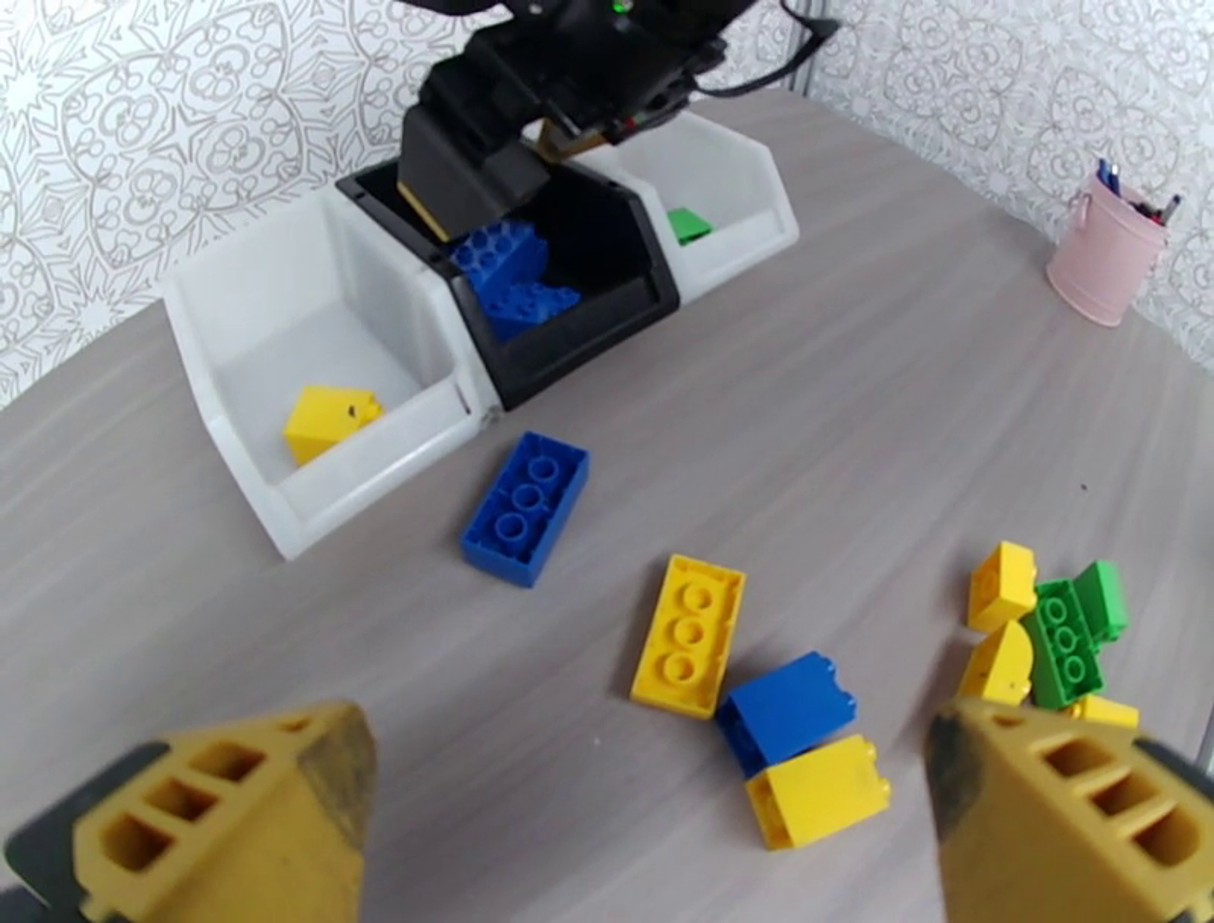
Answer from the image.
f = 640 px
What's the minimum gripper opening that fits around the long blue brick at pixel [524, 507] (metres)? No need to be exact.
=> 0.04 metres.
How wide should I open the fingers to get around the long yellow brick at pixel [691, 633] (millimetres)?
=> 33 millimetres.
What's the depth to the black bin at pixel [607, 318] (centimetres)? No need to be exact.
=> 32 centimetres.
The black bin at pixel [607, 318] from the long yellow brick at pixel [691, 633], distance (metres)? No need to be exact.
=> 0.16 metres.
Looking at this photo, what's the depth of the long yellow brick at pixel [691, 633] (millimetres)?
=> 247 millimetres.
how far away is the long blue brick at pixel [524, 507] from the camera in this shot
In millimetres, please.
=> 274 millimetres.
